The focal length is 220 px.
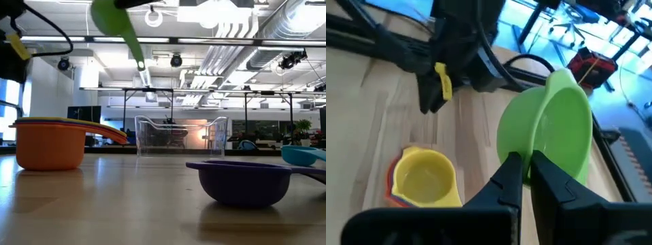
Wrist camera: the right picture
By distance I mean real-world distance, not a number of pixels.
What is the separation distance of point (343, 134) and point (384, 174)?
86mm

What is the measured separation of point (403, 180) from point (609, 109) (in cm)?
285.9

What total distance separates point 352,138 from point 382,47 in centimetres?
15.6

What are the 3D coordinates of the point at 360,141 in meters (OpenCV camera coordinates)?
(-0.187, 0.027, 0.333)

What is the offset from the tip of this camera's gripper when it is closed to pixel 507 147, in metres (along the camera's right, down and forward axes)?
(-0.008, -0.006, 0.006)

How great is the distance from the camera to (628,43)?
274.0cm

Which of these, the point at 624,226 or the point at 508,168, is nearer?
the point at 624,226

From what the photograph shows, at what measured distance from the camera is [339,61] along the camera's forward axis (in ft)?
1.342

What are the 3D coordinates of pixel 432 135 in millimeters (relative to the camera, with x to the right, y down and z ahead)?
(-97, 22, 386)

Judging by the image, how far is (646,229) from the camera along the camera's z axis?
0.033 meters

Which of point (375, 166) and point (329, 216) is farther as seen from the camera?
point (375, 166)

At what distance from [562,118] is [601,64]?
2665 millimetres

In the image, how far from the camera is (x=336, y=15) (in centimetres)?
45.3

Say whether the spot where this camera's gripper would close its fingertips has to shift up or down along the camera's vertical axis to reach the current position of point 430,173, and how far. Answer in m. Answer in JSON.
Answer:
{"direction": "down", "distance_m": 0.050}

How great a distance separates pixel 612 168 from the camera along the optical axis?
1.670 ft

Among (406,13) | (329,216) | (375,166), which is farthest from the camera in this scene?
(406,13)

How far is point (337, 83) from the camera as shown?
37.9cm

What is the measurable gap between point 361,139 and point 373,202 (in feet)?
0.322

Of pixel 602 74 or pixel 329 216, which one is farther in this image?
pixel 602 74

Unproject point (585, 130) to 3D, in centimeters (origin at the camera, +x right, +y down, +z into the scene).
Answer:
(7.0, 0.6, 15.4)

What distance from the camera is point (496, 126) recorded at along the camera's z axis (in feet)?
1.503

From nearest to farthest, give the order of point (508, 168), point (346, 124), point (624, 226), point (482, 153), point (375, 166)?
point (624, 226) < point (508, 168) < point (375, 166) < point (346, 124) < point (482, 153)

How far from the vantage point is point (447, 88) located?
30.3 centimetres

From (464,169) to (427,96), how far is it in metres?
0.134

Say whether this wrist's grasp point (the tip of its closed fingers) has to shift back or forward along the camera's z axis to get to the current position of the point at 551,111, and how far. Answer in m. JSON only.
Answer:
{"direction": "forward", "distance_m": 0.046}

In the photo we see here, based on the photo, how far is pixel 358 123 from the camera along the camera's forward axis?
1.149 ft

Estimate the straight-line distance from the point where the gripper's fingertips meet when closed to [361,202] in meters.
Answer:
0.264
